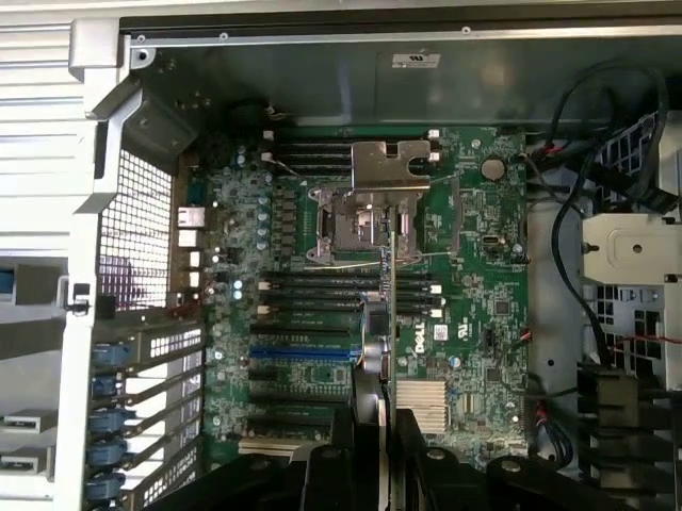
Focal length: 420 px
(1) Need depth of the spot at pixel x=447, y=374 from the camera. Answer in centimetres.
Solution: 36.3 centimetres
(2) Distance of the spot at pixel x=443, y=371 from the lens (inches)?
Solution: 14.3 inches
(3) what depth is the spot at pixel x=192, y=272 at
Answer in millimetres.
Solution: 370 millimetres
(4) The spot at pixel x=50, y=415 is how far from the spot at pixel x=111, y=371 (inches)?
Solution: 7.8 inches
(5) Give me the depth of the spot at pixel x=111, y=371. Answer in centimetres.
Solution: 26.3 centimetres
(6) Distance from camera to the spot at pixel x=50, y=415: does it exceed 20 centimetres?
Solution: Yes
